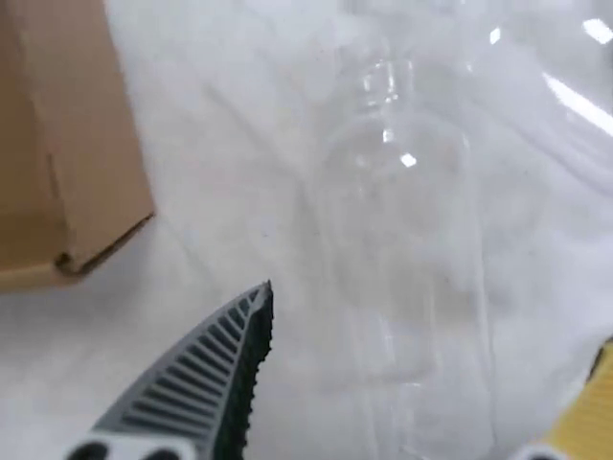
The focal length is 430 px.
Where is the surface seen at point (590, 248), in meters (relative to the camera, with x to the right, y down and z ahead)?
(0.087, 0.006, 0.130)

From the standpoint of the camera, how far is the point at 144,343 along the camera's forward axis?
0.447 ft

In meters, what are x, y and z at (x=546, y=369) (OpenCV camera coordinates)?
(0.082, 0.047, 0.143)

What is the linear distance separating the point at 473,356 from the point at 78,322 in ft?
0.412

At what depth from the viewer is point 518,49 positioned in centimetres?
11.2

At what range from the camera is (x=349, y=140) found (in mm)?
119

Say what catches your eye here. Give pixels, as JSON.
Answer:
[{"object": "uncapped clear bottle", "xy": [407, 212]}]

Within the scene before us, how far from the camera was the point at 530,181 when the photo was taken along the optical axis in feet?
0.406

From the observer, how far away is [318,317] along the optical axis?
136mm

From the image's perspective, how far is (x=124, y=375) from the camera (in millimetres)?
141

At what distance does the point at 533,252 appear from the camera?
0.429 feet

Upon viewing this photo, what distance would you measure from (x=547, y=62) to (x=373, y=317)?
8.5 cm

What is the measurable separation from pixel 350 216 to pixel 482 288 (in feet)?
0.156

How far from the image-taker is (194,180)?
12.2 cm

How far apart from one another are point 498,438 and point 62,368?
150 millimetres
